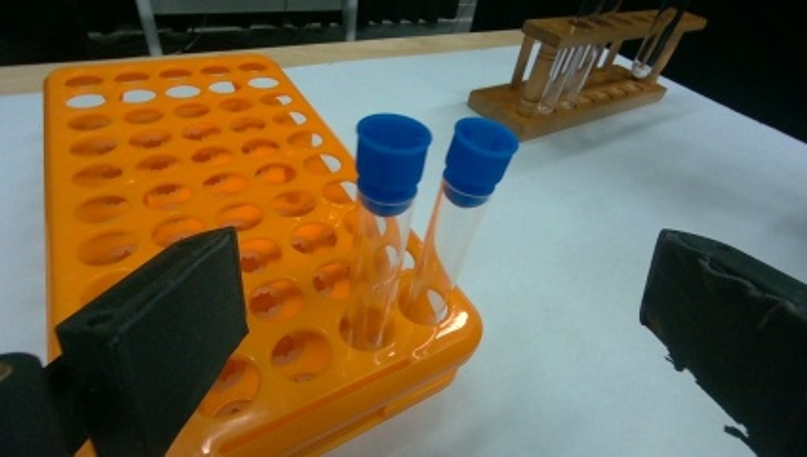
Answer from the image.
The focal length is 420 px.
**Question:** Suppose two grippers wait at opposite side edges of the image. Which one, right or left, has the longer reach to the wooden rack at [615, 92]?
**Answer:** left

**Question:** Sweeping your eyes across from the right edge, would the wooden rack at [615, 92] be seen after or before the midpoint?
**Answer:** before

